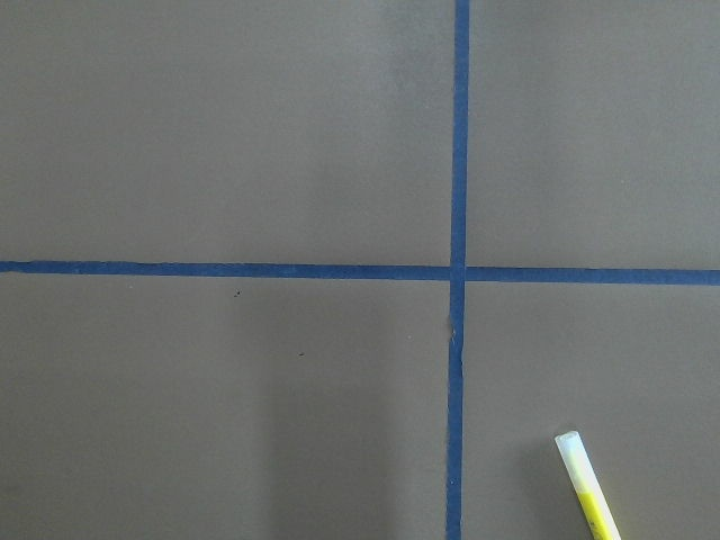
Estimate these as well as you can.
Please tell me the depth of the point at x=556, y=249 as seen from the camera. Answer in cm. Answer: 35.8
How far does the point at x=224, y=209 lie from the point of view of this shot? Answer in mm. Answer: 389
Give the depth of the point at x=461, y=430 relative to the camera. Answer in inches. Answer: 14.1
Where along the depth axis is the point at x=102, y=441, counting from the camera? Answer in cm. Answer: 39.1
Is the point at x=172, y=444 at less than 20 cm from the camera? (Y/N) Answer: N
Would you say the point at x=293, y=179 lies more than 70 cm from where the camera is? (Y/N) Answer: N
